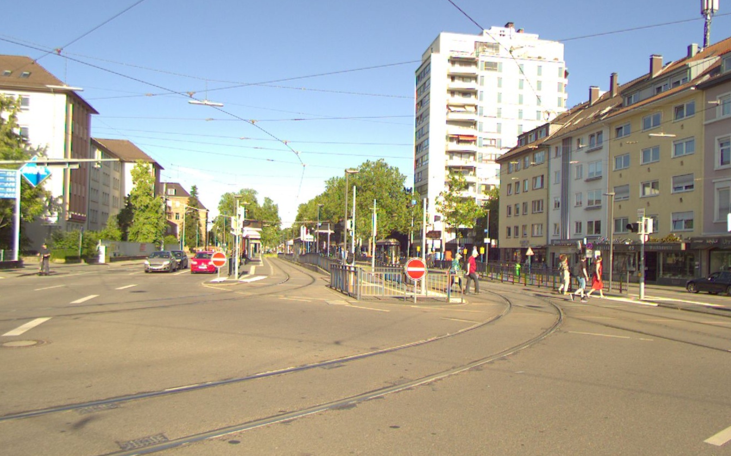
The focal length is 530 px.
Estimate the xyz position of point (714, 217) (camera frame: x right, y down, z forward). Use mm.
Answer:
(24790, -717, 39361)

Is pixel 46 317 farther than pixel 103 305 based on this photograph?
No

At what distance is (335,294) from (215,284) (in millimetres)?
5336

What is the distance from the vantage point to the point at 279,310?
39.0 ft

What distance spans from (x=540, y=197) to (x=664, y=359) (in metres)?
57.5

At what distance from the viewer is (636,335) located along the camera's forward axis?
33.5 feet

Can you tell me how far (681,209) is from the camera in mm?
42589

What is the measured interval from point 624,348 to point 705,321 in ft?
19.2

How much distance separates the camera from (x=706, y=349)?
29.1ft

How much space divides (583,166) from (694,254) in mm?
16083

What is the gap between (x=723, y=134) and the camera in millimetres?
39120

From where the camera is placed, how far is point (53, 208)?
50415 mm

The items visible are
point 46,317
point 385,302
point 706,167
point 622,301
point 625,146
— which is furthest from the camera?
point 625,146

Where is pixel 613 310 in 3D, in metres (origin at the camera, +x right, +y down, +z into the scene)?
(6.75, 2.18, 14.89)

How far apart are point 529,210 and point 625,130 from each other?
17.7 meters

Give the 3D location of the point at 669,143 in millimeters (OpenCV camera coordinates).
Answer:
(24156, -6439, 44034)

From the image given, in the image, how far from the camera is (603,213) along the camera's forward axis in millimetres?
51603

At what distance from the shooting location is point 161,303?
41.3 ft

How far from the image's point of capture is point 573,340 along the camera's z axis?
9.25 m

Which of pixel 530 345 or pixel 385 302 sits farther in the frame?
pixel 385 302

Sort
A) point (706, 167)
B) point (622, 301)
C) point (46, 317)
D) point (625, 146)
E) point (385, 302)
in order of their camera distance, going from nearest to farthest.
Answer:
point (46, 317) → point (385, 302) → point (622, 301) → point (706, 167) → point (625, 146)

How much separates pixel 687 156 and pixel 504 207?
3066cm
